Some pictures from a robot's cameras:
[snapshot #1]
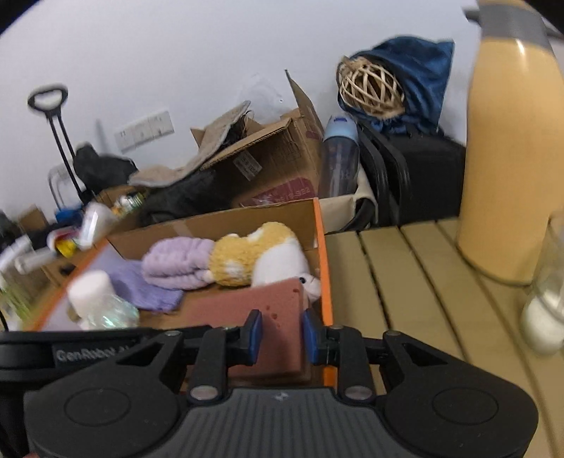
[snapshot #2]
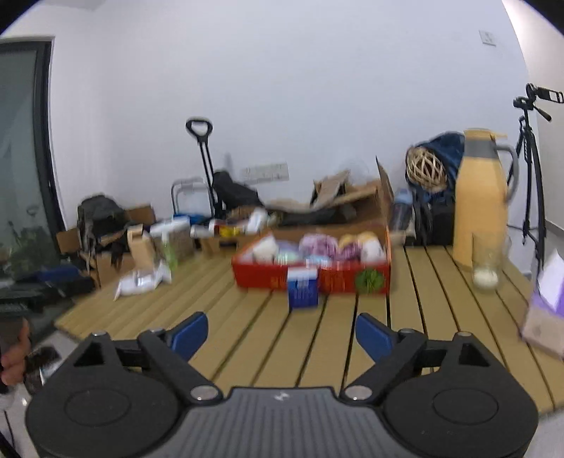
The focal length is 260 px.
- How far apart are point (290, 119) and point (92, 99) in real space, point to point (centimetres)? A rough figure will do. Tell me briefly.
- ~169 centimetres
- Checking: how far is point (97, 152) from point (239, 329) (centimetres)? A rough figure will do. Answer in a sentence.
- I get 201 centimetres.
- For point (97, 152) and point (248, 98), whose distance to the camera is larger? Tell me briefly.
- Probably point (97, 152).
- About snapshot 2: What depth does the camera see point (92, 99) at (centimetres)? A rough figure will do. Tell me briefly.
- Looks like 139 centimetres.
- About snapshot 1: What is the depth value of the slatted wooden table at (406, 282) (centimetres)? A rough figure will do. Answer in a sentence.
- It's 25 centimetres away.
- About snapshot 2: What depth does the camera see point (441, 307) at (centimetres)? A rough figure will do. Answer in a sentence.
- Its depth is about 39 centimetres.
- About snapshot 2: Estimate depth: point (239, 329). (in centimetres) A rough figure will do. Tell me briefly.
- Somewhere near 43 centimetres.
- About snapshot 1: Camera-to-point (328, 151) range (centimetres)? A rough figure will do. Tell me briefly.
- 44 centimetres or so.
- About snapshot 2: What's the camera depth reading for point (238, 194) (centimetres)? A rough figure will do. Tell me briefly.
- 112 centimetres from the camera.
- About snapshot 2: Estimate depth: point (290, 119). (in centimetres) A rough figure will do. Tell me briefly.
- Approximately 113 centimetres.
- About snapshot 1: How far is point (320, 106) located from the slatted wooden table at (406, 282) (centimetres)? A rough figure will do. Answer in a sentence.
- It comes to 68 centimetres.
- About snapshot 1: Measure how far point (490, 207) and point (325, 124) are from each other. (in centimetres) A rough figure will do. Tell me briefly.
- Just about 67 centimetres.
